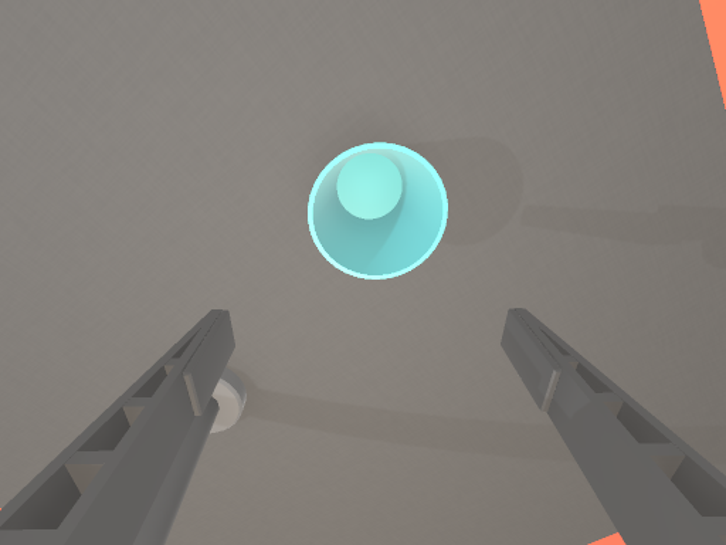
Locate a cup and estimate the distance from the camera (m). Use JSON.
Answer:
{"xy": [377, 210], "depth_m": 0.299}

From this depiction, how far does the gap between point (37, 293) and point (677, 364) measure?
67.6cm

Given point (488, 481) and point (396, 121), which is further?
point (488, 481)

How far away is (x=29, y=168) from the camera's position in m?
0.275

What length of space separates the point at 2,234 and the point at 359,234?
30.8 centimetres

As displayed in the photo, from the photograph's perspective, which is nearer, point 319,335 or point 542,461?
point 319,335

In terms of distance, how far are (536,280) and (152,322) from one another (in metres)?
0.383

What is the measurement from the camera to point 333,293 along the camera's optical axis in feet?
1.106

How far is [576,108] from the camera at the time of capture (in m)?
0.274

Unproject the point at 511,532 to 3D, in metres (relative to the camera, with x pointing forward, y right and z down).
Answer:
(0.539, 0.231, 0.406)

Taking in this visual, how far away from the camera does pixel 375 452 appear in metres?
0.442

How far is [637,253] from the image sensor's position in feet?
1.094

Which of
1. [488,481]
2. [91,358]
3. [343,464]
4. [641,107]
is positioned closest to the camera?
[641,107]

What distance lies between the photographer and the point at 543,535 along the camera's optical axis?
547 millimetres

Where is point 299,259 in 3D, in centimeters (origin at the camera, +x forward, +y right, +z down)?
(32.0, -5.8, -1.2)

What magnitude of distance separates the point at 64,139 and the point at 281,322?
0.750 ft

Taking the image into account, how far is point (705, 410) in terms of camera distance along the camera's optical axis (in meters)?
0.436

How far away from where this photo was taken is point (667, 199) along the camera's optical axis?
311mm
